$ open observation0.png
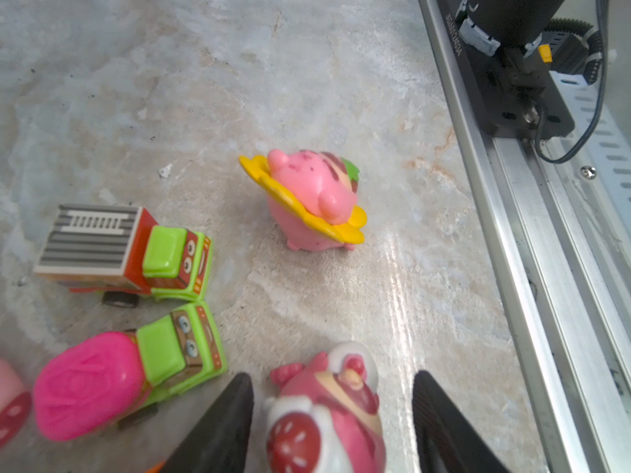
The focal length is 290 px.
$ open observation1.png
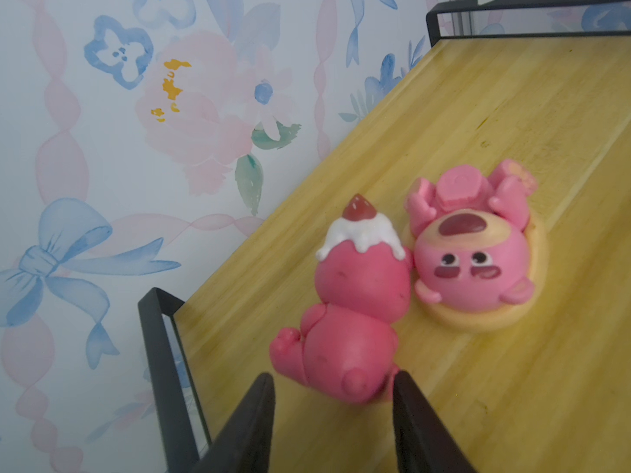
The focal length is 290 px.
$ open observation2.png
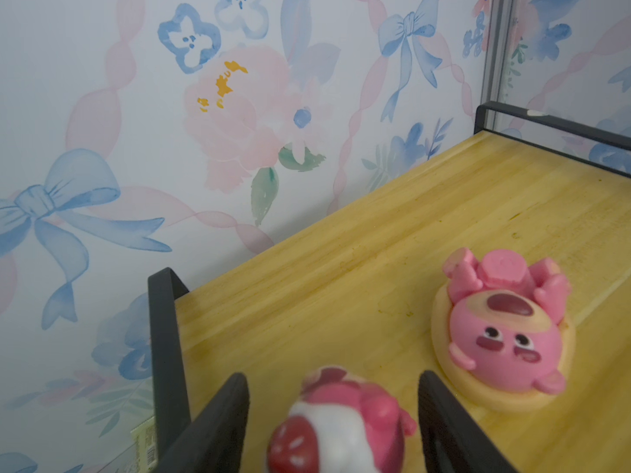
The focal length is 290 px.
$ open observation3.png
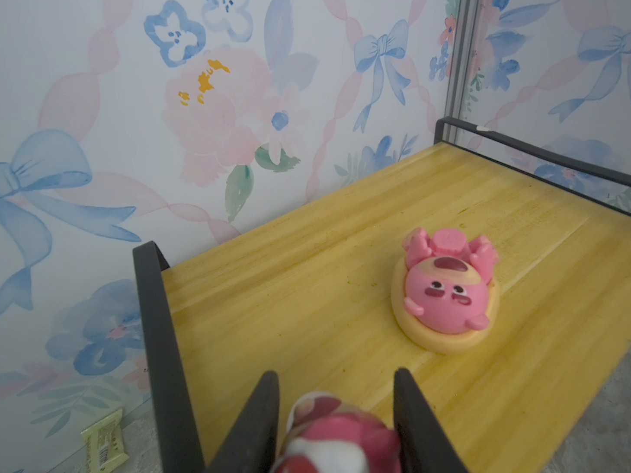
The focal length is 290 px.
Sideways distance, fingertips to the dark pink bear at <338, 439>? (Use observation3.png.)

0.2 centimetres right.

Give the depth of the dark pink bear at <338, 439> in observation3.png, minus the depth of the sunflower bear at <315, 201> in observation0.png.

-3.9 centimetres.

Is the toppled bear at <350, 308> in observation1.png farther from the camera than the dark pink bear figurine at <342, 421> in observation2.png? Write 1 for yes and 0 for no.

1

